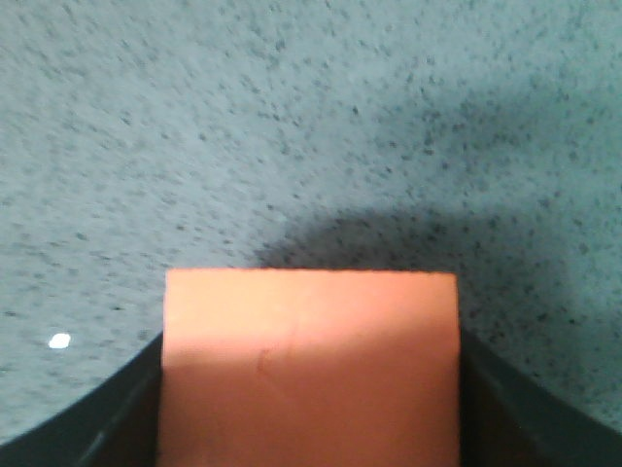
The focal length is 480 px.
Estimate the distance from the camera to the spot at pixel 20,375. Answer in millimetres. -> I'd say 178 millimetres.
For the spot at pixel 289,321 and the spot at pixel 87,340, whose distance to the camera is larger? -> The more distant is the spot at pixel 87,340.
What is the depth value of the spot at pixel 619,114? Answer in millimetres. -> Its depth is about 179 millimetres.
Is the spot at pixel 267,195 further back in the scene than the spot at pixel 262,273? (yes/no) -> yes
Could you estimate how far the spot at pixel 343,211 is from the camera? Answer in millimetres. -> 180 millimetres, roughly.
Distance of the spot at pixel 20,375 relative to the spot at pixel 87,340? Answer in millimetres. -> 28 millimetres or so.
